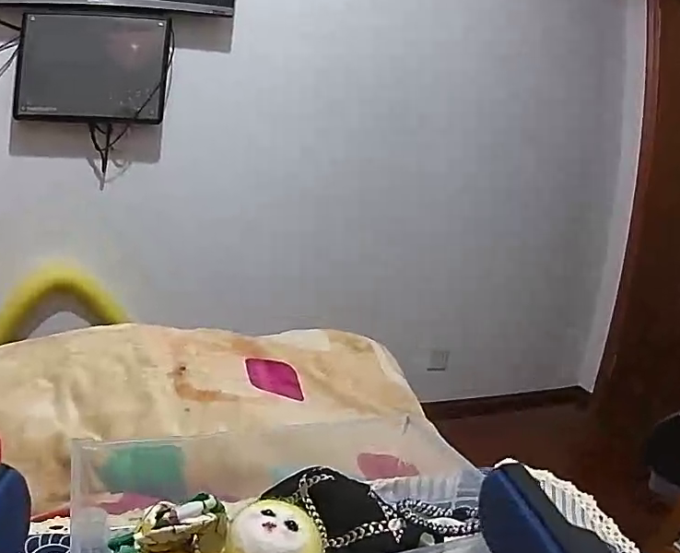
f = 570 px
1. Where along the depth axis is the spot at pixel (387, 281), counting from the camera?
6.1 ft
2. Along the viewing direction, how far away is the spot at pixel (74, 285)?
4.7 ft
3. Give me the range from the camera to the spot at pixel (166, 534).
0.8 ft
